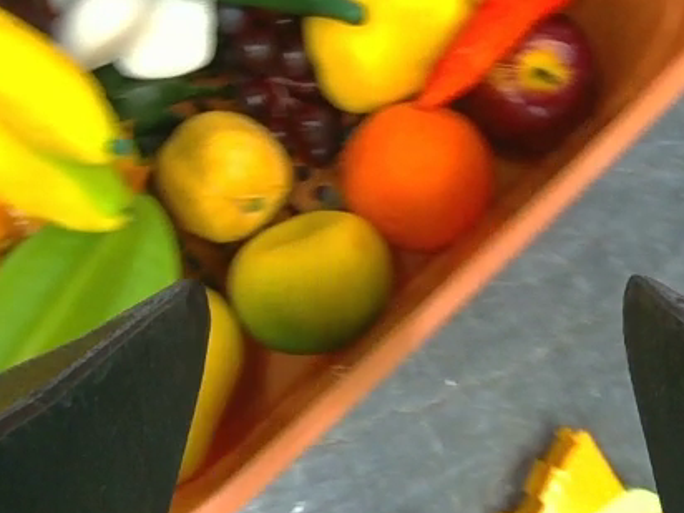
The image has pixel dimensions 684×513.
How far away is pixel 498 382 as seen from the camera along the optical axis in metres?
0.407

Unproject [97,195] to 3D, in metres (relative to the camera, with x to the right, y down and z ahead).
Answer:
(-0.079, -0.020, 0.242)

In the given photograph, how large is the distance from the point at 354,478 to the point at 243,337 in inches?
3.95

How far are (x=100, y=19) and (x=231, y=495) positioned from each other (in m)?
0.211

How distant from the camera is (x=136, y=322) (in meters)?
0.122

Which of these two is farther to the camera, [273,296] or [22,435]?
[273,296]

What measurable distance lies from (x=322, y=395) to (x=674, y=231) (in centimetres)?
28.6

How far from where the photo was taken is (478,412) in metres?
0.404

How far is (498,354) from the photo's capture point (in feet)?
1.342

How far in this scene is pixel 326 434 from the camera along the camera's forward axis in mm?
400

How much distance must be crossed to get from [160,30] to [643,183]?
11.51 inches

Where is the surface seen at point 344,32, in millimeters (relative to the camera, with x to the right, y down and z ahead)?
(2, -108, 340)

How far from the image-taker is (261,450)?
0.791 ft

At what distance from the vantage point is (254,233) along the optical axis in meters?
0.360

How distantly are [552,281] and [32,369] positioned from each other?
0.354m

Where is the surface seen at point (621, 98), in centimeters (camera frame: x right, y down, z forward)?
(12.7, -7.2, 31.0)

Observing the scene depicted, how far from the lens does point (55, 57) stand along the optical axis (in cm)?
23.7

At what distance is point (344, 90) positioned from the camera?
0.359m

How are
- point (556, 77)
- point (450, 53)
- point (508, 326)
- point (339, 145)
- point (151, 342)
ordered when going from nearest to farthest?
point (151, 342) → point (450, 53) → point (556, 77) → point (339, 145) → point (508, 326)

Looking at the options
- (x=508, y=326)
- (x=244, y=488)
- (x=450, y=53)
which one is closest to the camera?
(x=244, y=488)

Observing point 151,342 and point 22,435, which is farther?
point 151,342

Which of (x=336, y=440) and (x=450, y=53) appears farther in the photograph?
(x=336, y=440)

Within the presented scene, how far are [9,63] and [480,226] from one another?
0.695ft
